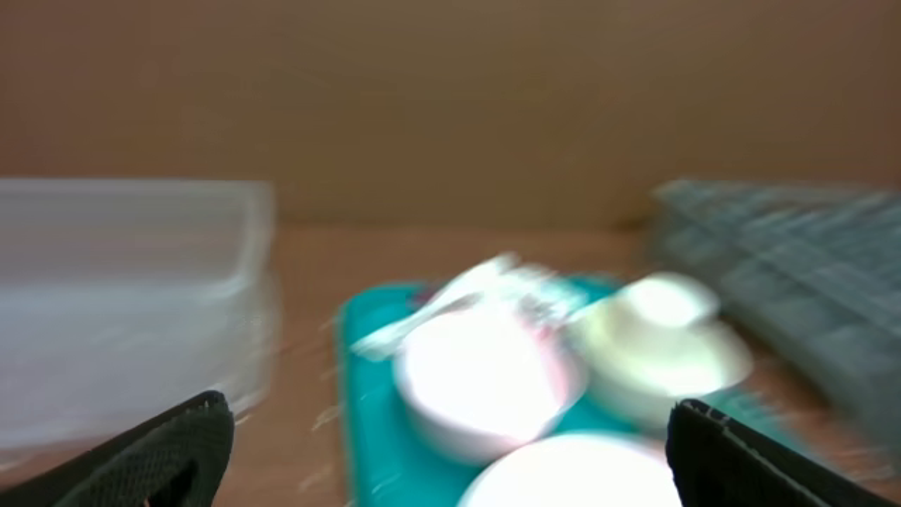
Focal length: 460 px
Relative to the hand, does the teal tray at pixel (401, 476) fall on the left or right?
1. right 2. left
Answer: 2
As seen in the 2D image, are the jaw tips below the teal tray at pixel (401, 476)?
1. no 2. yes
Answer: 1
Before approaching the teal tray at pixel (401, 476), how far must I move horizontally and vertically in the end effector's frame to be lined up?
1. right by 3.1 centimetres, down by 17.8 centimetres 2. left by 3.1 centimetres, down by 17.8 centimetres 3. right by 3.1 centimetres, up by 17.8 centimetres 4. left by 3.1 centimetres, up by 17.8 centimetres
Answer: 2
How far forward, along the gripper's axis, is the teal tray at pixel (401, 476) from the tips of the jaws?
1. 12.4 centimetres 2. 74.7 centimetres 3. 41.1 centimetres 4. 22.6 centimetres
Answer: 1
